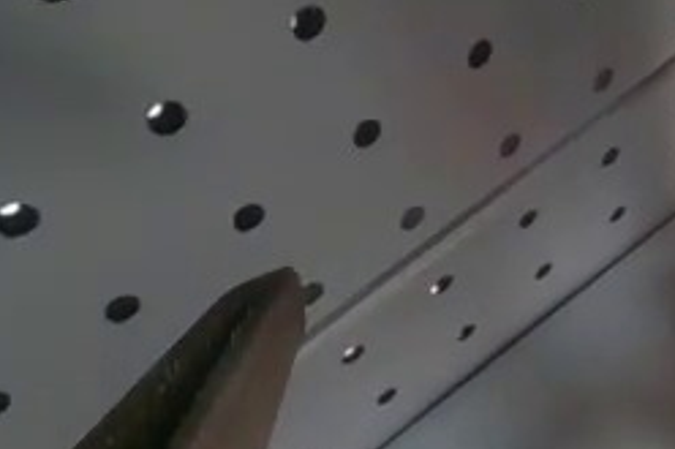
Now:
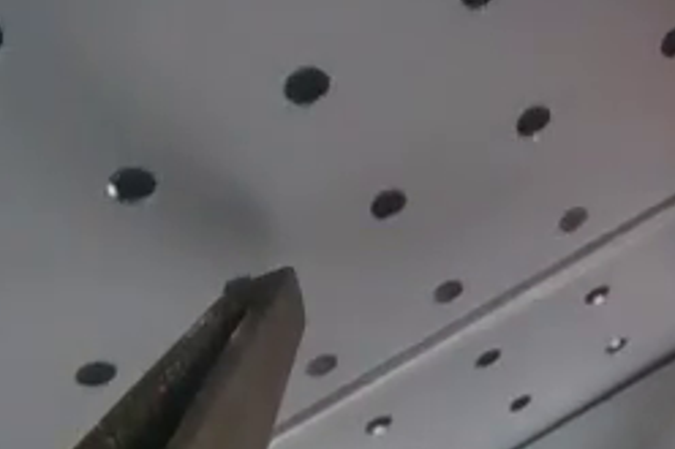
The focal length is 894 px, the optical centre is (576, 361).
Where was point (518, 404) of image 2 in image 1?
[383, 397]
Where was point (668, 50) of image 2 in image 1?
[474, 62]
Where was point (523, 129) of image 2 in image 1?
[360, 142]
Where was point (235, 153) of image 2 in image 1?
[109, 183]
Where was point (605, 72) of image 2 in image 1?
[423, 86]
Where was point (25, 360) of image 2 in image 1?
out of view
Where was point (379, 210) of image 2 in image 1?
[241, 225]
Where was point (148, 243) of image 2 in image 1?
[34, 273]
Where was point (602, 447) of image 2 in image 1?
[465, 426]
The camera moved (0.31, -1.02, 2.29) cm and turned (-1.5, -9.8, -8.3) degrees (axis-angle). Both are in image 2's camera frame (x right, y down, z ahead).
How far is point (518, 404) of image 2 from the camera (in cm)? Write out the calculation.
Same point in image 1: (383, 397)
Lens distortion: small
With the camera's turn undone = (383, 397) rotated by (1.5, 9.8, 8.3) degrees = (537, 356)
Disparity in y = 356 − 404 = -48 px
Pixels from centre = 356 − 361 = -5 px
Depth = (focal length × move down − pixels from centre × move ahead) / disparity = (894 × (-1.02) − (-5) × 2.29) / (-48) = (-911.88 − (-11.45)) / (-48) = -900.43 / (-48) = 18.8 cm
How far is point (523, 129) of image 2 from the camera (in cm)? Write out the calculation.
Same point in image 1: (360, 142)
Lens distortion: small
With the camera's turn undone = (360, 142) rotated by (1.5, 9.8, 8.3) degrees = (550, 105)
Disparity in x = 550 − 523 = 27 px
Pixels from centre = 550 − 576 = -26 px
Depth = (focal length × move right − pixels from centre × move ahead) / disparity = (894 × 0.31 − (-26) × 2.29) / 27 = (277.14 − (-59.54)) / 27 = 336.68 / 27 = 12.5 cm
